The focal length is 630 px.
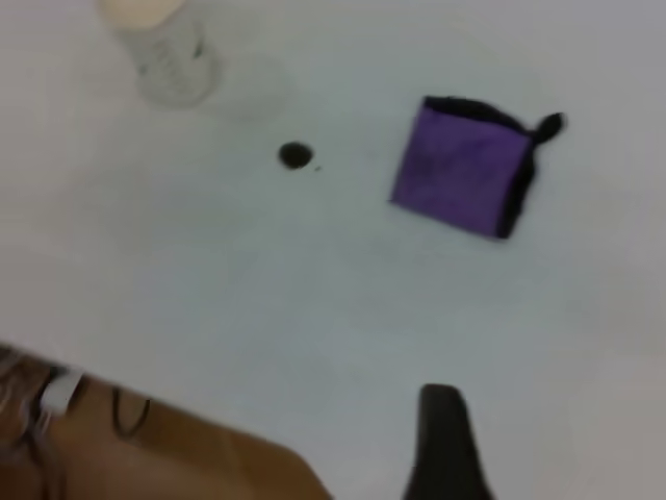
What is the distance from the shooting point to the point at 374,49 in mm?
642

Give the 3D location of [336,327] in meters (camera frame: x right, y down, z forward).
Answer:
(0.008, 0.059, 0.518)

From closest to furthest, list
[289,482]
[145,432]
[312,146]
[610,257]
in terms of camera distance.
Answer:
1. [289,482]
2. [610,257]
3. [312,146]
4. [145,432]

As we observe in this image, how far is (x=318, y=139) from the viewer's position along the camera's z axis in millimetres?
601

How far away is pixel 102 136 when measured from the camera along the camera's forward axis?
2.040 ft

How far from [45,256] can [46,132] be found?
5.45 inches

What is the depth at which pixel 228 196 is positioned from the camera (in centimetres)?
58.1

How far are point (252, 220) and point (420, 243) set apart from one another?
0.15m

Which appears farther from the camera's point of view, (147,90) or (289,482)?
(147,90)

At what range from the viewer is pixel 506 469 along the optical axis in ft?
1.51

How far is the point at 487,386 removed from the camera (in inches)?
19.18

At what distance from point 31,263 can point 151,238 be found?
107 mm

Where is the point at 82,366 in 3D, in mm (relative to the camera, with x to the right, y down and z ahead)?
(-200, 91, 522)

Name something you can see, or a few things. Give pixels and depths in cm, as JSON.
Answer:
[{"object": "rag", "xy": [466, 178], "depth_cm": 55.8}, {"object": "stain", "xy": [295, 155], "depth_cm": 59.5}]

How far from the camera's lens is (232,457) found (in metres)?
0.49

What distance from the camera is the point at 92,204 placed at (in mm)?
589

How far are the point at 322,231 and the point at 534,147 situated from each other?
0.21 m

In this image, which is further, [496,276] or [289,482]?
[496,276]
